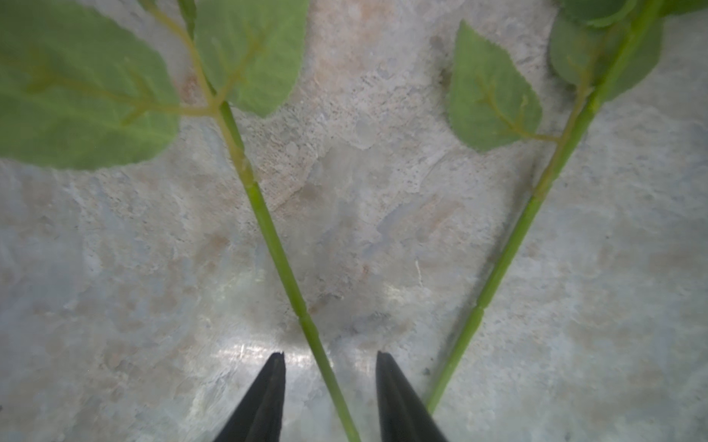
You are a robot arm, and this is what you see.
Please give distance of the spot at pixel (360, 144) from the spot at pixel (609, 251). In millimeters, please. 120 millimetres.
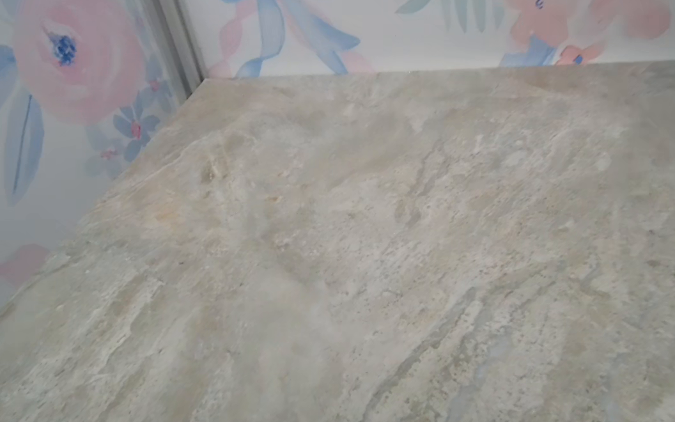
Please give distance of the spot at pixel (195, 382) from the spot at pixel (85, 59). In millimeters, please. 326 millimetres.
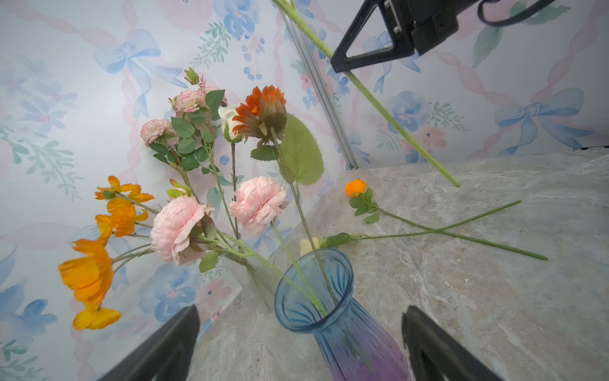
Please give distance of the spot at pixel (271, 149) from the spot at pixel (96, 57). In millimeters, please. 511 millimetres.
